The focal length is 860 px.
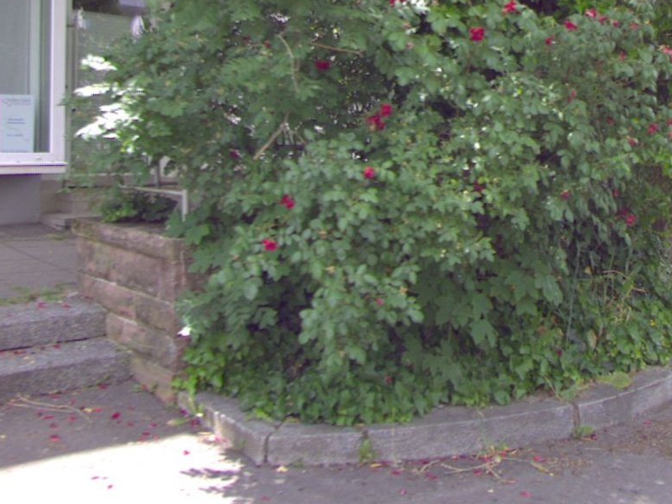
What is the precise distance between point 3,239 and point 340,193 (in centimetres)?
447

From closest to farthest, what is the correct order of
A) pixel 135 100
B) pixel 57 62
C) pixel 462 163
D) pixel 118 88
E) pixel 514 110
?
pixel 514 110, pixel 462 163, pixel 135 100, pixel 118 88, pixel 57 62

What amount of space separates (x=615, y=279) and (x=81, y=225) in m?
3.37

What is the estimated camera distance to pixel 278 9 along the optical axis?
14.0 feet

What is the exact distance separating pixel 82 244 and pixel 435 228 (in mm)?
2477

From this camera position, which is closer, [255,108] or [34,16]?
[255,108]

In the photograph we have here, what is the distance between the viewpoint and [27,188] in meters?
7.89

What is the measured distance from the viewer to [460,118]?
394 cm

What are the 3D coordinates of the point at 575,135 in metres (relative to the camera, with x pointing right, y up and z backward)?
(1.02, 0.48, -3.65)

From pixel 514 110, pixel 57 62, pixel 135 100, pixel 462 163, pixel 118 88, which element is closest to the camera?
pixel 514 110

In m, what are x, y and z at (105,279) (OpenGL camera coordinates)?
(-1.33, -0.15, -5.04)

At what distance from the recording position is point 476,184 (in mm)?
3898

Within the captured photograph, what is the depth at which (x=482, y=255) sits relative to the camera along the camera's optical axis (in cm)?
432

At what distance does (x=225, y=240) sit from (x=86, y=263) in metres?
1.40

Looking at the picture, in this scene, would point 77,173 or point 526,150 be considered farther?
point 77,173

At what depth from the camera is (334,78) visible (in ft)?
15.4

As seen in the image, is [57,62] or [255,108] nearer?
[255,108]

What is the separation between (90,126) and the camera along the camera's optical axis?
3.99 meters

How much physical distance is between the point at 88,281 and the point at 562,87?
3.00 metres

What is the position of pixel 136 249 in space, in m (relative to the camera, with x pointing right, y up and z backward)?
(-1.08, 0.01, -4.69)

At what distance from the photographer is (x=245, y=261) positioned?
4.52 meters

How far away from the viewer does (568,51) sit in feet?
11.5

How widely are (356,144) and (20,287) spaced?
8.98 ft
